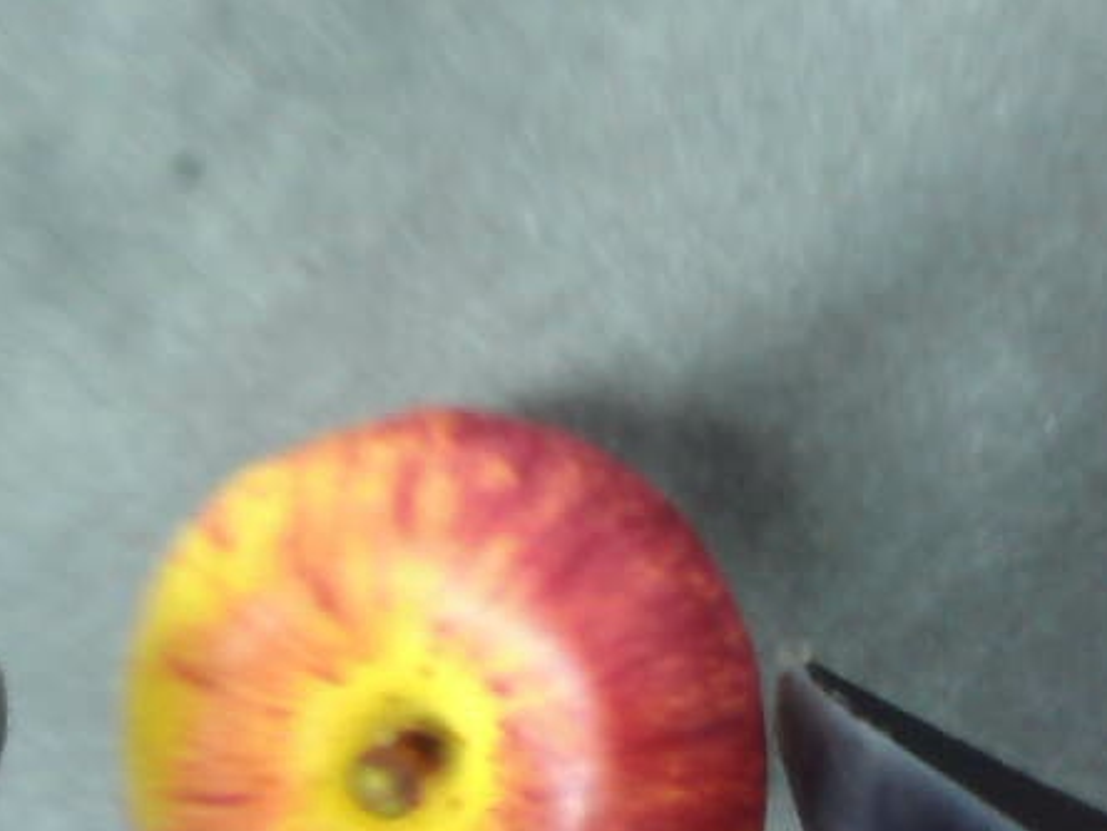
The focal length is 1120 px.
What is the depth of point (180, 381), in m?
0.182
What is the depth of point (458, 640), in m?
0.099
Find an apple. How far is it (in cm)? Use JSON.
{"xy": [444, 722], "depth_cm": 9.9}
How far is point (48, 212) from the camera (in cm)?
18.9
